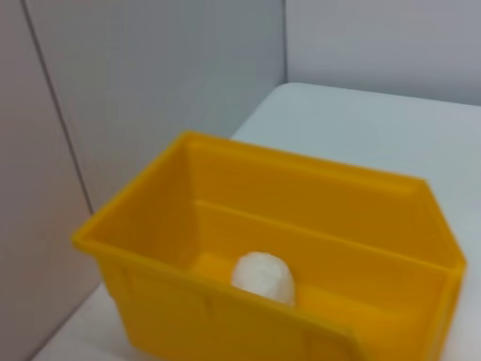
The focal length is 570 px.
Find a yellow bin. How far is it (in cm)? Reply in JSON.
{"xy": [364, 239], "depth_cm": 41.1}
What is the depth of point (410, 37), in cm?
68.0
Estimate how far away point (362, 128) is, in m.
0.65
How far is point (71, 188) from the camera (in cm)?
43.2
